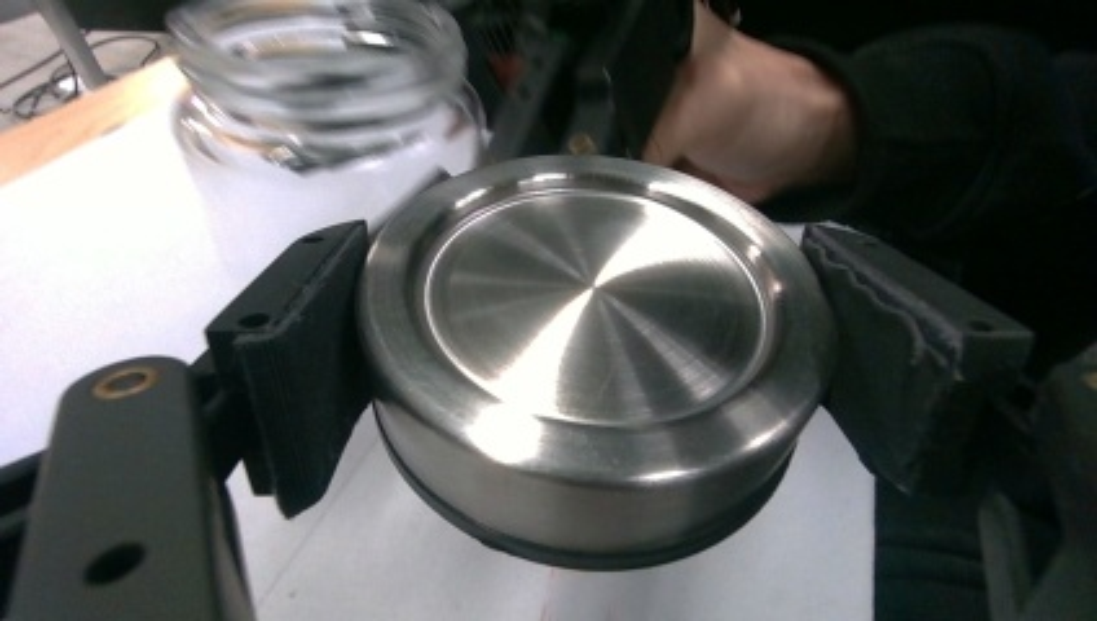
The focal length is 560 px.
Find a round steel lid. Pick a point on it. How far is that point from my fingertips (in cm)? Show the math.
Where the fingertips would meet: pixel (573, 286), depth ≈ 10.8 cm
Round steel lid: pixel (596, 316), depth ≈ 9.1 cm
Ahead = object depth − fingertip depth = 9.1 − 10.8 = -1.7 cm
Right of the fingertips ≈ 0.3 cm
Down from the fingertips ≈ 0.6 cm
Total distance = √(ahead² + right² + down²) = √((-1.7)² + 0.3² + 0.6²) = 1.8 cm
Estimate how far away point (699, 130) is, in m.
0.18
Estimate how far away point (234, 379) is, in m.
0.07
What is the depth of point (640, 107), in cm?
16.2
